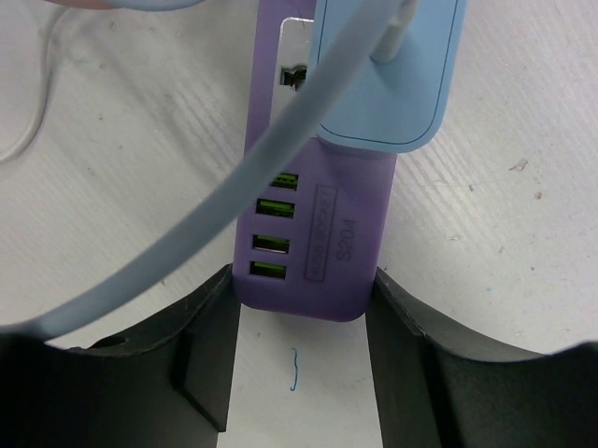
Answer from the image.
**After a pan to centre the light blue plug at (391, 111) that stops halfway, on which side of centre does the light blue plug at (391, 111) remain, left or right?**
Right

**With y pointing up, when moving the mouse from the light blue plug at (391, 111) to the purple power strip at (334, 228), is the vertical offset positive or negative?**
Negative

